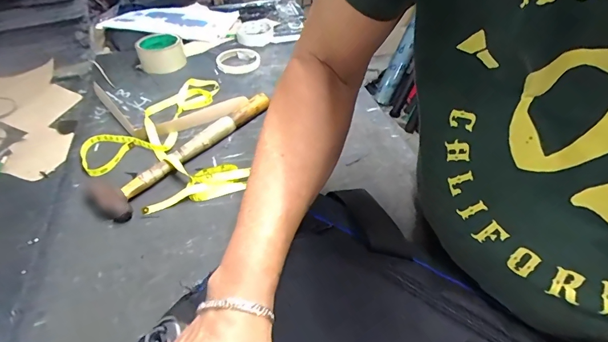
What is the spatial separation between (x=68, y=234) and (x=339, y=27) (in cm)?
40.4

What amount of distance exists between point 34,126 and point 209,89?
1.053 feet

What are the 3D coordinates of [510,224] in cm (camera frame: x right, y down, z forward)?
(16.1, 4.2, 28.0)

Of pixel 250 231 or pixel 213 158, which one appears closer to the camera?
pixel 250 231

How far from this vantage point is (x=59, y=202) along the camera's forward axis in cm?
48.5

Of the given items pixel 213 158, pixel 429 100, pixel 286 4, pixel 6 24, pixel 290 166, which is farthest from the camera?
pixel 286 4

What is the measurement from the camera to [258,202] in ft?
1.009

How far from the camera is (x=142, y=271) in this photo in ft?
1.326

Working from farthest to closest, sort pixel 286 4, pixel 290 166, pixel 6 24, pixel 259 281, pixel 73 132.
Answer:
pixel 286 4
pixel 6 24
pixel 73 132
pixel 290 166
pixel 259 281

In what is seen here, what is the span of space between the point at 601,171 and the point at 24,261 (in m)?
0.578

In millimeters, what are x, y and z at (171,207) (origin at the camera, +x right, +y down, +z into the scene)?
(-173, 47, 469)

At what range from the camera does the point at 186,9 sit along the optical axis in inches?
39.94

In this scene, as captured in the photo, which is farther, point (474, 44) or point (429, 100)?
point (429, 100)

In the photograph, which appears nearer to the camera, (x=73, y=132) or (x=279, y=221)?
(x=279, y=221)

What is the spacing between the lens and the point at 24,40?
773mm

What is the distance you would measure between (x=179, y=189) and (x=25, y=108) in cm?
43.8

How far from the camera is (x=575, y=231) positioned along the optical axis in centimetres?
25.0

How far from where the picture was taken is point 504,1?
0.730 feet

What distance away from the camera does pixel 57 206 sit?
1.564 ft

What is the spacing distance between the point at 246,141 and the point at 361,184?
19.9 cm

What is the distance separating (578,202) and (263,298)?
231 millimetres

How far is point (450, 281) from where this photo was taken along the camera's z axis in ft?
1.160

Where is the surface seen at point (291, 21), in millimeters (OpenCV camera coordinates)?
(-35, -404, 976)
